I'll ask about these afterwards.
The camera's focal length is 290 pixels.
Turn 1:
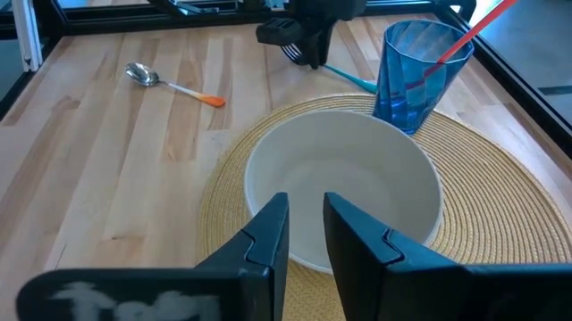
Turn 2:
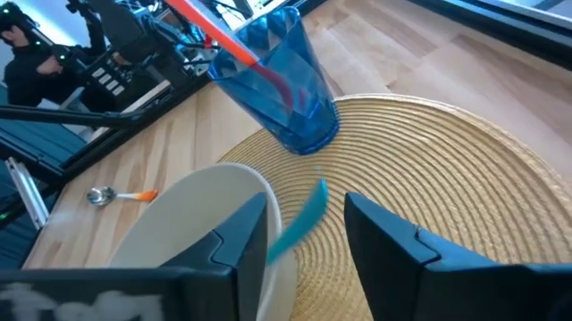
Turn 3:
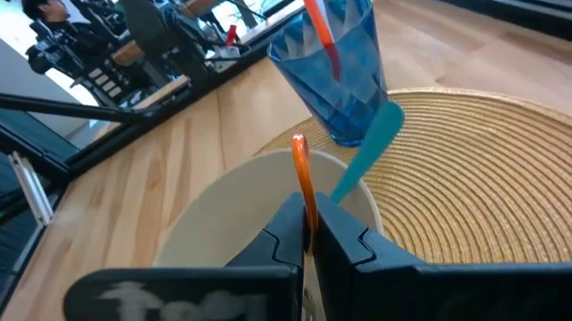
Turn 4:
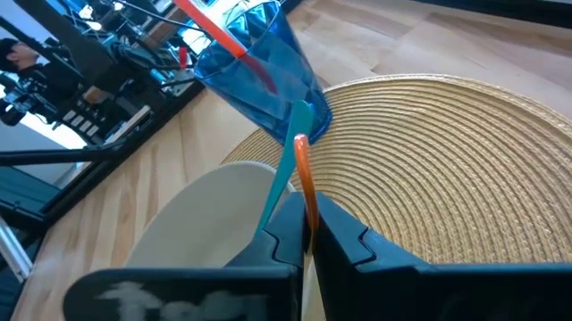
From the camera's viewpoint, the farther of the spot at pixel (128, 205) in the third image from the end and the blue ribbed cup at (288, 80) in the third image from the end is the spot at pixel (128, 205) in the third image from the end.
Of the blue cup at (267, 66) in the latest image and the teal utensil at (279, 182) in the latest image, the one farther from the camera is the blue cup.
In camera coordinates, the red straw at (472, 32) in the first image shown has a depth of 22.5 centimeters.
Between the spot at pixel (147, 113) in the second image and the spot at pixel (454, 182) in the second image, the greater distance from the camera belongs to the spot at pixel (147, 113) in the second image.
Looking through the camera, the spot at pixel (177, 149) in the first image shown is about 36.1 centimeters away.
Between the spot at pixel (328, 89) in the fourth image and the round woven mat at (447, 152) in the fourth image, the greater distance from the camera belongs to the spot at pixel (328, 89) in the fourth image.
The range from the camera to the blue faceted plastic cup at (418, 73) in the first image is 29.2 centimeters.
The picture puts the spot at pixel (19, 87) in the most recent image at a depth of 145.7 centimeters.
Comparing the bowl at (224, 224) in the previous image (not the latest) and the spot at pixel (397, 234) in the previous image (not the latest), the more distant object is the bowl at (224, 224) in the previous image (not the latest).
